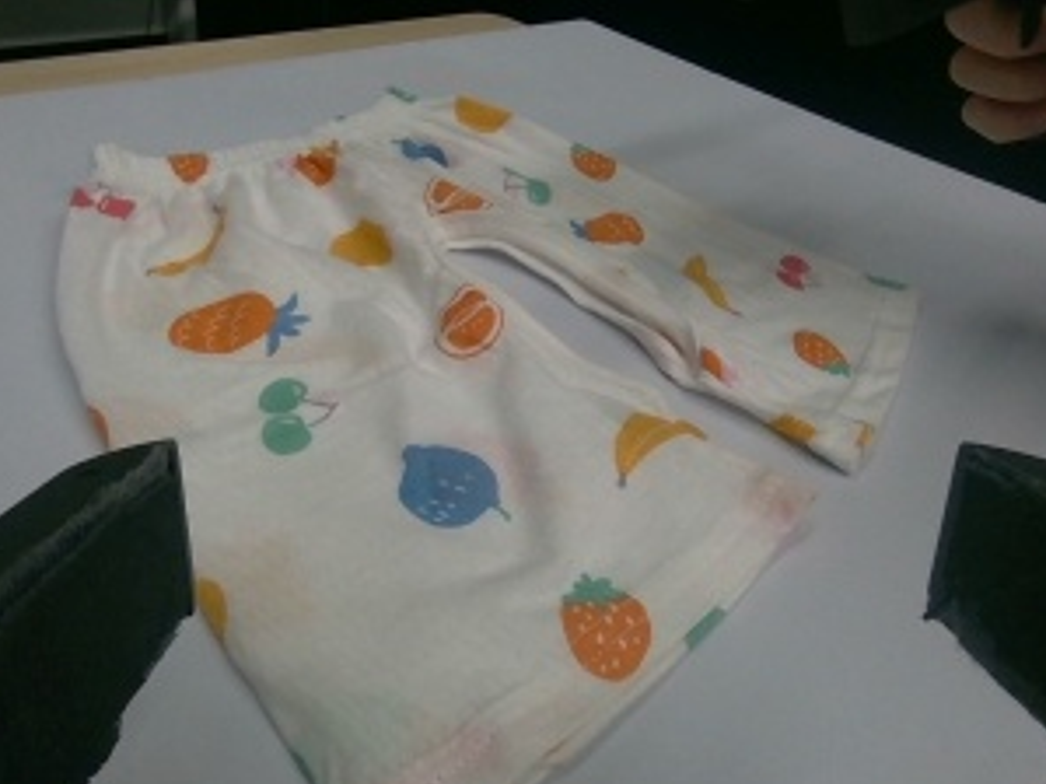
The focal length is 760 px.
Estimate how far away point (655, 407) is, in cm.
25.4
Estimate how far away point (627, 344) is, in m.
0.285
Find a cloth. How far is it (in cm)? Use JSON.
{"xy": [484, 537], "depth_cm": 20.2}
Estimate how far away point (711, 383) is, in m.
0.267
